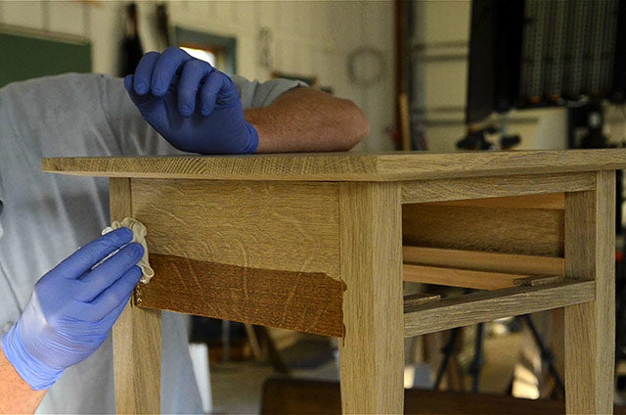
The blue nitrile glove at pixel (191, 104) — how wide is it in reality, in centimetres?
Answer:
It's about 10.1 centimetres across.
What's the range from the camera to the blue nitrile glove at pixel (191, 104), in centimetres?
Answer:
That's 147.1 centimetres.
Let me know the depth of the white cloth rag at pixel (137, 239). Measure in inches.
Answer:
60.0 inches or so.
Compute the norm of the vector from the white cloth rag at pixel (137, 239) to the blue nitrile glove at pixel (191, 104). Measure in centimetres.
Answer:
Best guess: 17.7 centimetres.
